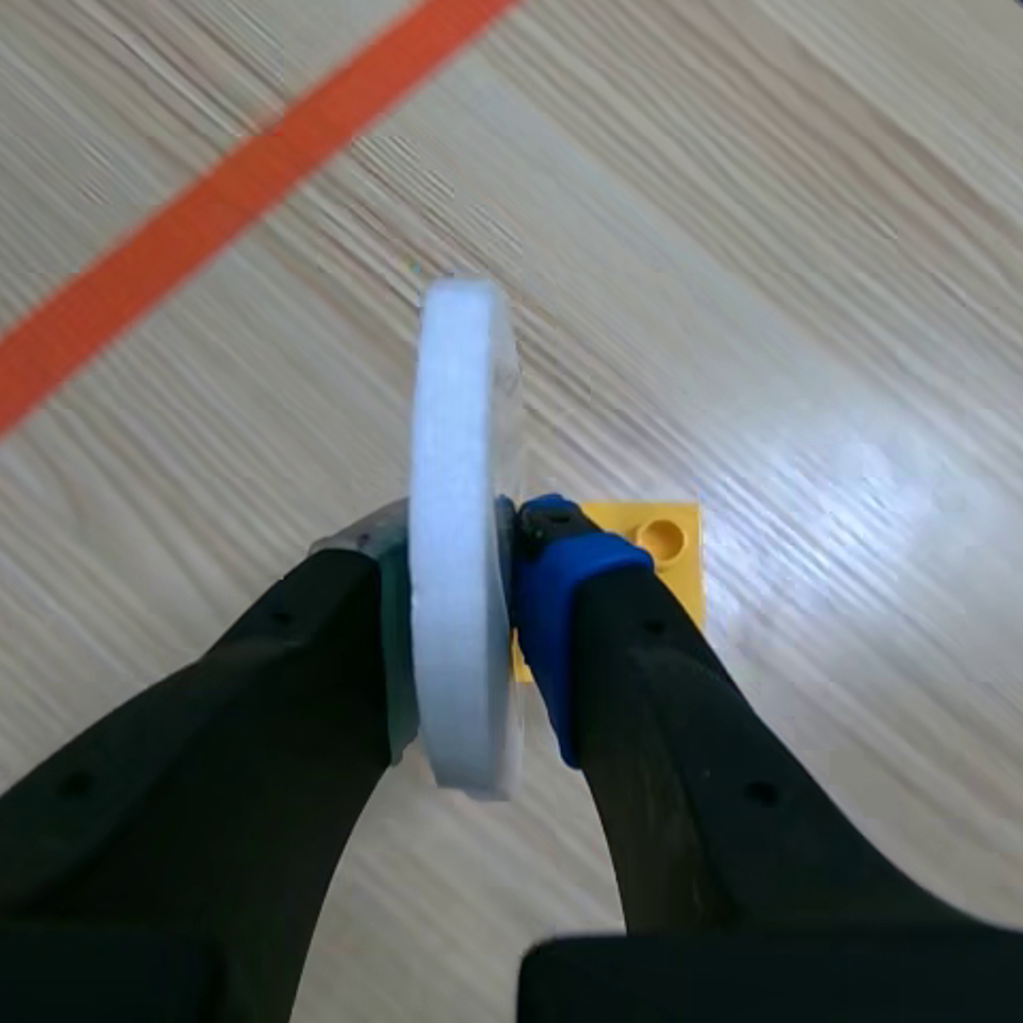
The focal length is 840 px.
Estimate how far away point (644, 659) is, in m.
0.09
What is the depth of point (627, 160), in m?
0.25
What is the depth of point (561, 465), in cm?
22.6
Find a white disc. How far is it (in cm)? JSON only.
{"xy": [467, 399], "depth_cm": 9.5}
